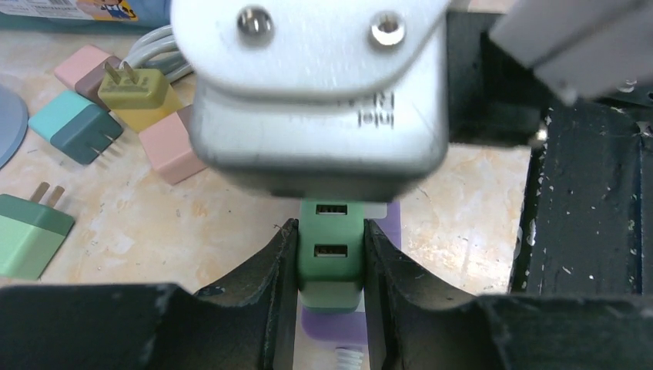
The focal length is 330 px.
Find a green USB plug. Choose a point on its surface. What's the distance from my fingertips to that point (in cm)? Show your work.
Where the fingertips would meet: at (331, 228), depth ≈ 14.9 cm
Green USB plug: at (35, 225), depth ≈ 20.4 cm
Forward = object depth − fingertip depth = 20.4 − 14.9 = 5.5 cm
Right of the fingertips ≈ -18.4 cm
Down from the fingertips ≈ 0.6 cm
Total distance = √(forward² + right² + down²) = √(5.5² + (-18.4)² + 0.6²) = 19.2 cm
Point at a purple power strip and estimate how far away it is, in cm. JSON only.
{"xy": [339, 331], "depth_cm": 15.2}
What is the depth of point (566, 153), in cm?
23.8
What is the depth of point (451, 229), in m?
0.219
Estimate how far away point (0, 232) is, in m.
0.202
